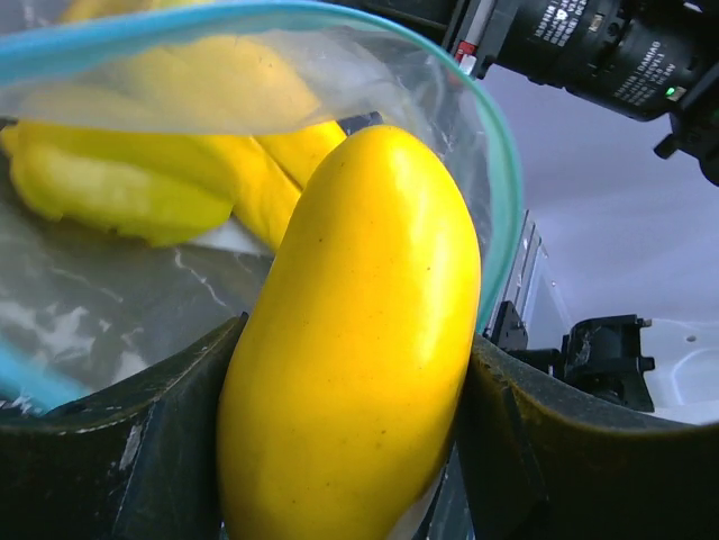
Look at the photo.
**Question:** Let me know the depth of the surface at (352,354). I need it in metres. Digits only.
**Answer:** 0.091

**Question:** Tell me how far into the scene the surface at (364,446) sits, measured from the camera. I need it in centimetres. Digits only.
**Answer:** 9.0

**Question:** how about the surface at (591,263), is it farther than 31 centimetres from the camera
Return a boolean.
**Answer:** True

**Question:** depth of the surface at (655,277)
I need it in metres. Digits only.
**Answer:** 0.644

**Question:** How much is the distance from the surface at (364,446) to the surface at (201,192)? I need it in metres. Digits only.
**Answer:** 0.158

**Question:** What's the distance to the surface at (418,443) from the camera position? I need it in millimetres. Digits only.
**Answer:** 93

